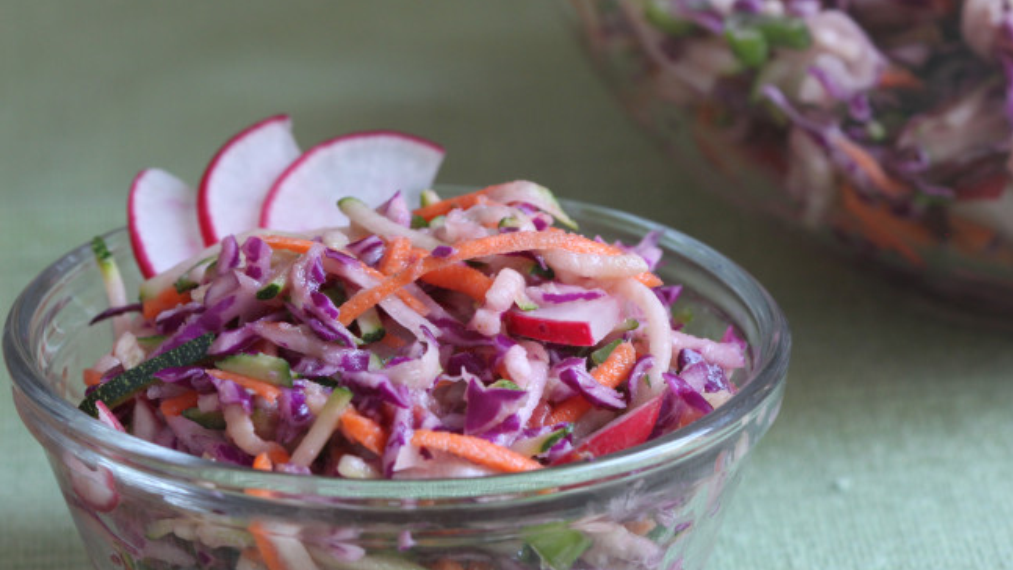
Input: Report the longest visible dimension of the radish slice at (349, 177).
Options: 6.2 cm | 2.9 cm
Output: 2.9 cm
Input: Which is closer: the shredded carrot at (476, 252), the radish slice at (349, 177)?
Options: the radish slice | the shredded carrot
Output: the shredded carrot
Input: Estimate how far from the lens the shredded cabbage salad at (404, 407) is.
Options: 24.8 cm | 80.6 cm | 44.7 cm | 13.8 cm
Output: 24.8 cm
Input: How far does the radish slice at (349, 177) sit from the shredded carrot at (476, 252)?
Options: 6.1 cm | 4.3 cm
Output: 6.1 cm
